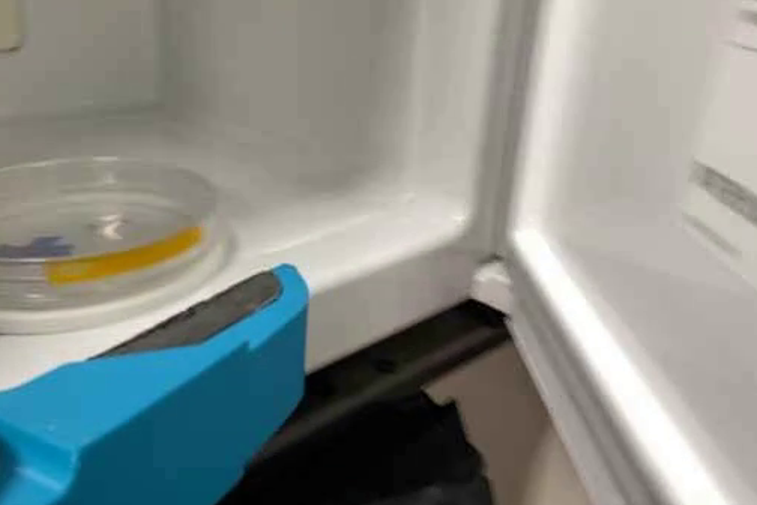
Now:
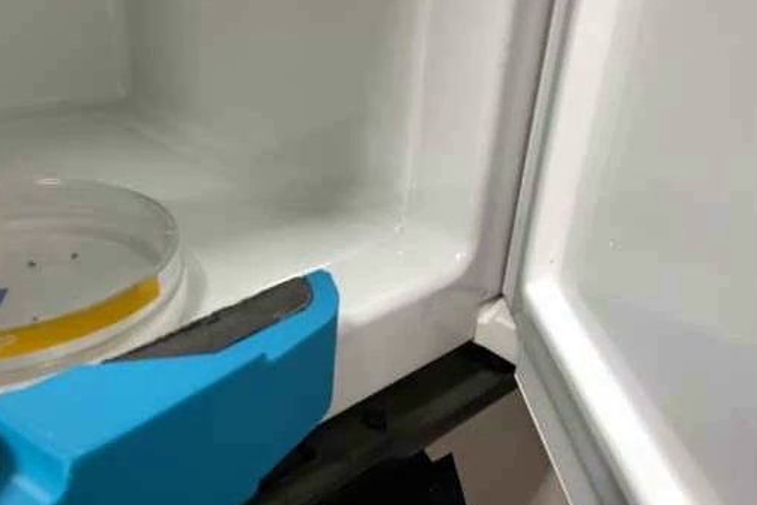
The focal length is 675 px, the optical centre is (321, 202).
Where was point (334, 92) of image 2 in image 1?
[347, 83]
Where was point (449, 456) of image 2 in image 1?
[451, 402]
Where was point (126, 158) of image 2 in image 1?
[162, 150]
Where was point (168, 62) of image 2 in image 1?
[197, 66]
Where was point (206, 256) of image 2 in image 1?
[239, 221]
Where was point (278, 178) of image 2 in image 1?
[298, 163]
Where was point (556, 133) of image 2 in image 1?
[536, 104]
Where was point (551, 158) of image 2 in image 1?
[533, 126]
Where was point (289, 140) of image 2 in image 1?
[307, 129]
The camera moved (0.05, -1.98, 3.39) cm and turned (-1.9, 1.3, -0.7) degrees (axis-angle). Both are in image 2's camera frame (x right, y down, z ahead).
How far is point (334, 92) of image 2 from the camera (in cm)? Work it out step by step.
In image 1: (347, 83)
Lens distortion: small
Without the rotation = (347, 83) rotated by (1.9, -1.3, 0.7) degrees = (333, 60)
Parallax in y = 60 - 92 = -32 px
Pixels from centre = 60 - 202 = -142 px
Depth = (focal length × move down - pixels from centre × move ahead) / parallax = (675 × (-1.98) - (-142) × 3.39) / (-32) = (-1336.5 - (-481.38)) / (-32) = -855.12 / (-32) = 26.7 cm
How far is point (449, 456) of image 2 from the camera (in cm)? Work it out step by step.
In image 1: (451, 402)
Lens distortion: small
Without the rotation = (451, 402) rotated by (1.9, -1.3, 0.7) degrees = (432, 379)
Parallax in y = 379 - 456 = -77 px
Pixels from centre = 379 - 202 = 177 px
Depth = (focal length × move down - pixels from centre × move ahead) / parallax = (675 × (-1.98) - 177 × 3.39) / (-77) = (-1336.5 - 600.03) / (-77) = -1936.53 / (-77) = 25.1 cm
